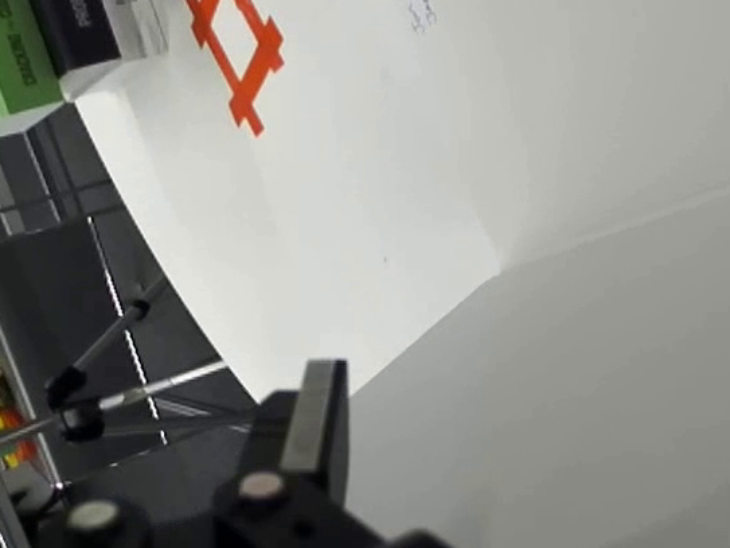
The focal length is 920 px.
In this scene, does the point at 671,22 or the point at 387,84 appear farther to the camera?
the point at 387,84

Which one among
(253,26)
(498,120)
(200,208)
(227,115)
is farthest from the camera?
(200,208)

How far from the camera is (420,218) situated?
509mm

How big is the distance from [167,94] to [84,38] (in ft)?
0.324

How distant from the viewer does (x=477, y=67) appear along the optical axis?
411 mm

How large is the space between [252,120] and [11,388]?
1.896m

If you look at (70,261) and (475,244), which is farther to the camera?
(70,261)

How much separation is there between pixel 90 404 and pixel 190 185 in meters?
0.821

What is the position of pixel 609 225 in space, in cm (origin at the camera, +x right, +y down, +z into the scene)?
(9.9, -2.0, 36.6)

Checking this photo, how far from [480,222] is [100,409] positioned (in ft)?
3.849

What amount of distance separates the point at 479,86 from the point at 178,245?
51.0 cm

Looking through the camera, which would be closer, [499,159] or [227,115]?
[499,159]

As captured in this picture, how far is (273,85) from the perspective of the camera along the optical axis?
60.0cm

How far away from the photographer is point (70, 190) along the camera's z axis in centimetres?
419.9

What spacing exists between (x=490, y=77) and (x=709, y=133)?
12.2 cm

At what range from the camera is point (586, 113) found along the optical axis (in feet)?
1.171

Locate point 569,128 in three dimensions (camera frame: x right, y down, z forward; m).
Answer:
(0.083, -0.059, 0.370)

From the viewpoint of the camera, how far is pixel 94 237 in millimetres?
2303

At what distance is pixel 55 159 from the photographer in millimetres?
4257

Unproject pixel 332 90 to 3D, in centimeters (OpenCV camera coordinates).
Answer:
(-1.8, -10.7, 54.2)

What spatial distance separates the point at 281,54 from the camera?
0.578 m

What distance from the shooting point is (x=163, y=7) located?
70.6 cm

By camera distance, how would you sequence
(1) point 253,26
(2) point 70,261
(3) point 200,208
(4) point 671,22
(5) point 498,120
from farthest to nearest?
(2) point 70,261 → (3) point 200,208 → (1) point 253,26 → (5) point 498,120 → (4) point 671,22
